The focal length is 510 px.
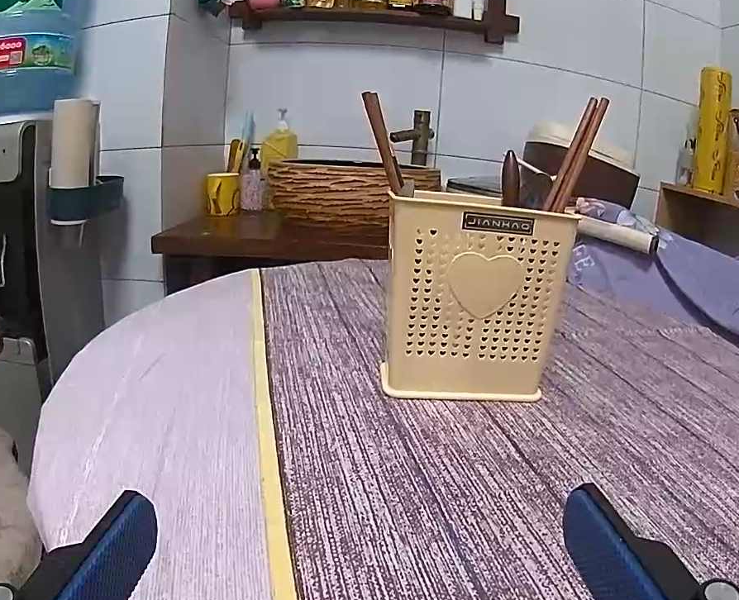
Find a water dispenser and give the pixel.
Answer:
(24, 30)

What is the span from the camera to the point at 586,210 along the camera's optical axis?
1030 millimetres

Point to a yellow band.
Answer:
(280, 534)

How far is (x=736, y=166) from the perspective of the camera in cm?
107.5

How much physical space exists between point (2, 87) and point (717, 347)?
1.271 metres

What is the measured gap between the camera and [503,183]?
1.325 feet

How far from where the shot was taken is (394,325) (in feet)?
1.247

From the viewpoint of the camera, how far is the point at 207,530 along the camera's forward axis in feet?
0.773

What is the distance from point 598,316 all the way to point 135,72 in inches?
39.58

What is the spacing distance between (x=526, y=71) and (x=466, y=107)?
20.9cm

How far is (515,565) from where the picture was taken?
0.225 m

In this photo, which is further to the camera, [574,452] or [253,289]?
[253,289]

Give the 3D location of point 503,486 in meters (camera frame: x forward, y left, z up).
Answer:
(0.290, -0.083, -0.113)

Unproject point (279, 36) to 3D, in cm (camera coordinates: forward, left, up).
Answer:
(127.5, 24.6, 74.4)

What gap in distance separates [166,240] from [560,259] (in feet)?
2.736

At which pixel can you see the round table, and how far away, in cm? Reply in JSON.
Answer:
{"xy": [445, 534], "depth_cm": 24.8}

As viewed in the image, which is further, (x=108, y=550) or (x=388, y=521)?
(x=388, y=521)

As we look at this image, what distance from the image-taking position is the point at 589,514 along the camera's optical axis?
0.094 m

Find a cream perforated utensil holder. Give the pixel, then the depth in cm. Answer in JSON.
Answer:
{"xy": [479, 294], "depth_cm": 36.9}

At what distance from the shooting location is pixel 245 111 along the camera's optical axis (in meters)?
1.339

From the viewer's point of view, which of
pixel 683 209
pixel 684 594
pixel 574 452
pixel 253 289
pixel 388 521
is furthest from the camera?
pixel 683 209
